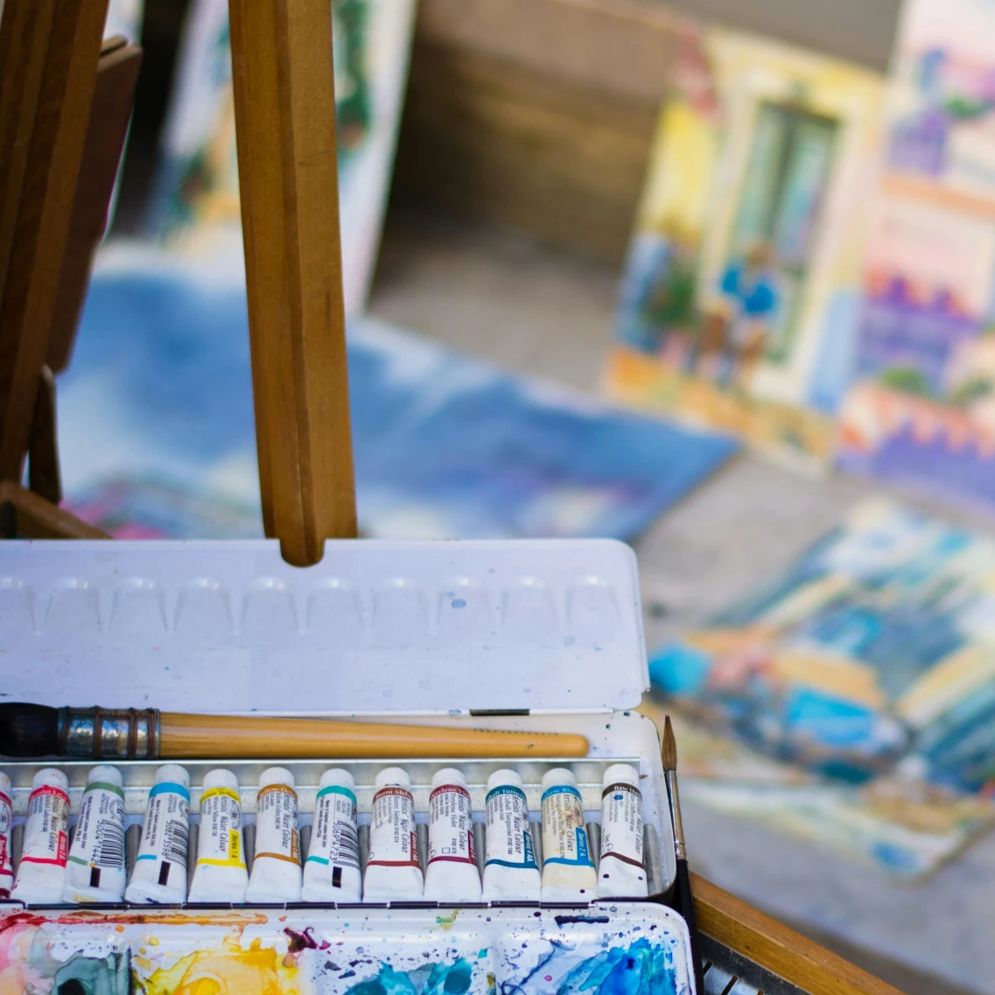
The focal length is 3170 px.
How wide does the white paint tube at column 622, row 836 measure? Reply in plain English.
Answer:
From the image, the width of the white paint tube at column 622, row 836 is estimated at 0.012 m.
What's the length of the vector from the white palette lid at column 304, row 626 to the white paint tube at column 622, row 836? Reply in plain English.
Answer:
The direct distance between the white palette lid at column 304, row 626 and the white paint tube at column 622, row 836 works out to 0.145 m.
